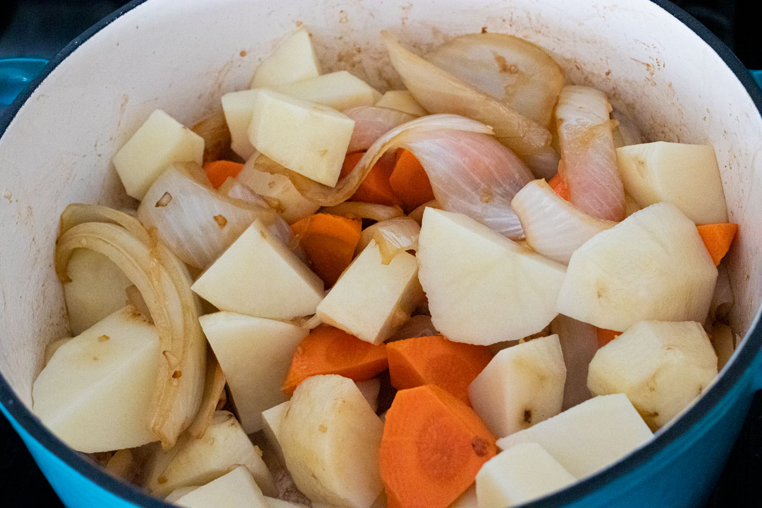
Query: How far does the camera sit from the thick carrot round located at x=437, y=364? Roughly is fine.
Result: Somewhere near 13 in.
Query: Estimate the camera's range to the translucent onion slice located at x=369, y=157. Roughly is fine.
Result: It's about 14 in away.
Query: Estimate how far the thick carrot round located at x=437, y=364 lies from the sliced onion wedge located at x=160, y=305 in the physical scene. Roughly is fine.
Result: About 3 in.
Query: The orange carrot slice located at x=334, y=357 is how far from the translucent onion slice located at x=369, y=157? Roughly is fine.
Result: ~3 in
Query: Can you tell how far the spot at x=254, y=213 is from the camera? Roughly is fine.
Result: I'd say 14 in.
Query: From where this photo was taken, how far away is the sliced onion wedge located at x=160, y=305? Roughly is fine.
Result: I'd estimate 13 in.
